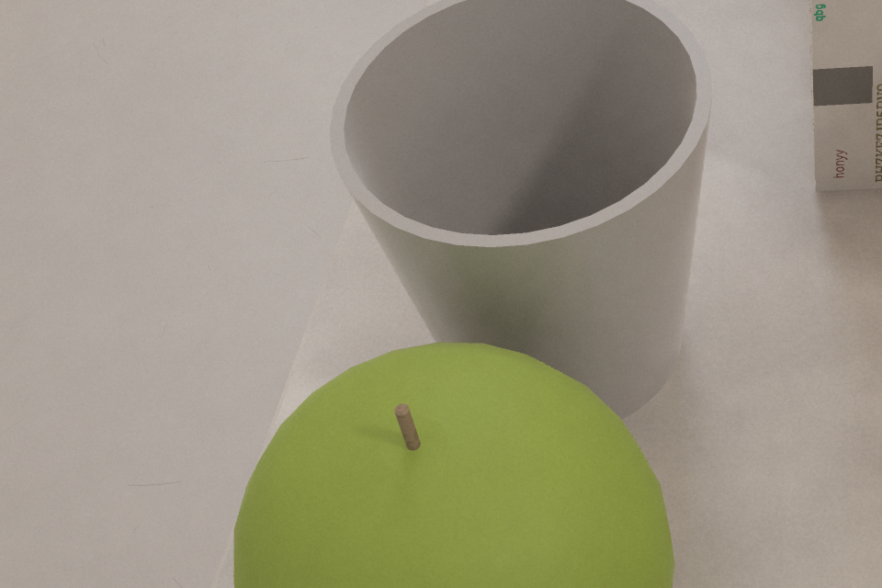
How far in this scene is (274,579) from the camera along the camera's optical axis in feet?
0.942

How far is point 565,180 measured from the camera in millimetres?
390

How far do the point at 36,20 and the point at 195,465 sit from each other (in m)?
0.684

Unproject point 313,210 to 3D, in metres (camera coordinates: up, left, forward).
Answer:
(0.080, 0.122, 1.590)

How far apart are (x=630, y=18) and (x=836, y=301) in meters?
0.086

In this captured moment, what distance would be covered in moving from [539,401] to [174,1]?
161.9 centimetres

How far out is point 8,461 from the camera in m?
1.459

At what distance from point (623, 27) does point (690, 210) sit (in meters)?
0.046

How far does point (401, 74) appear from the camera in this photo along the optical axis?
0.359m

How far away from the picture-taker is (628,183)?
381 millimetres

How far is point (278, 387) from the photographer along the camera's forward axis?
1457mm

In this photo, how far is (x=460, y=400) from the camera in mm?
291

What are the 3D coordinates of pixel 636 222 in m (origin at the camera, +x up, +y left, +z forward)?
(0.014, -0.037, 0.315)

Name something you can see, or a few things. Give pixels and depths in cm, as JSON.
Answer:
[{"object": "cup", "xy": [533, 160], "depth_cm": 38.6}]

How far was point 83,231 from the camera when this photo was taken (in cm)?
163.0

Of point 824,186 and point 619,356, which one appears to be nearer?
point 619,356

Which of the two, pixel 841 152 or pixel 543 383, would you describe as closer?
pixel 543 383

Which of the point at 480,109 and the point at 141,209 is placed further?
the point at 141,209
